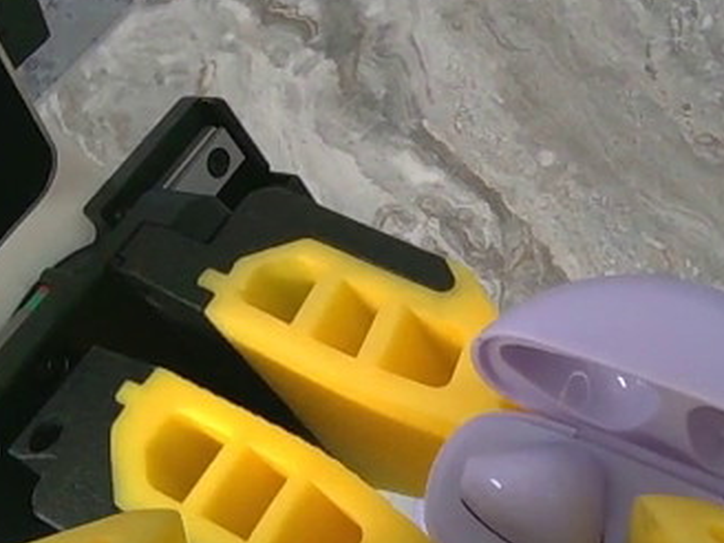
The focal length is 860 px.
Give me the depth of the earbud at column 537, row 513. Maybe 9.8 centimetres.
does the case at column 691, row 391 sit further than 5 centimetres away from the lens Yes
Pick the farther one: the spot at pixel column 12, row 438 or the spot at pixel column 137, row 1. The spot at pixel column 137, row 1 is the farther one.
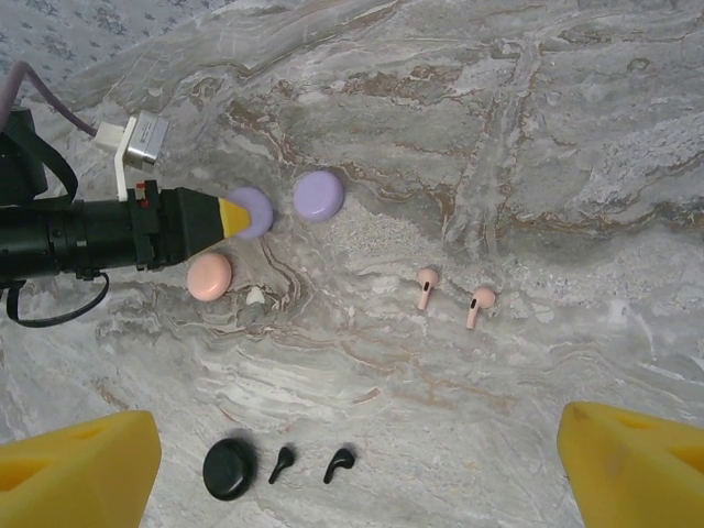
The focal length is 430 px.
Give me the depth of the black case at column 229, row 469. Maybe 35.8 centimetres.
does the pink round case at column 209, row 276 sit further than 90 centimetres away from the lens No
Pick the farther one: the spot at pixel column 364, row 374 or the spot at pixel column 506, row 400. The spot at pixel column 364, row 374 is the farther one.
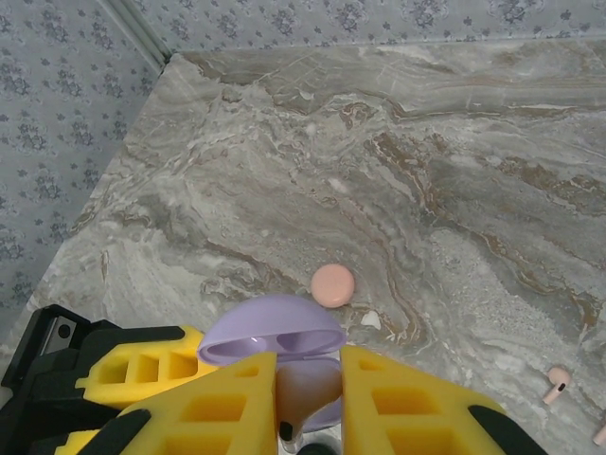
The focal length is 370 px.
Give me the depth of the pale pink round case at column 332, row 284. Maybe 40.8 centimetres.
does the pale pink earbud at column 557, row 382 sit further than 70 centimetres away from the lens No
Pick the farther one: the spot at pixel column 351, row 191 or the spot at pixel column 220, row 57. The spot at pixel column 220, row 57 is the farther one.
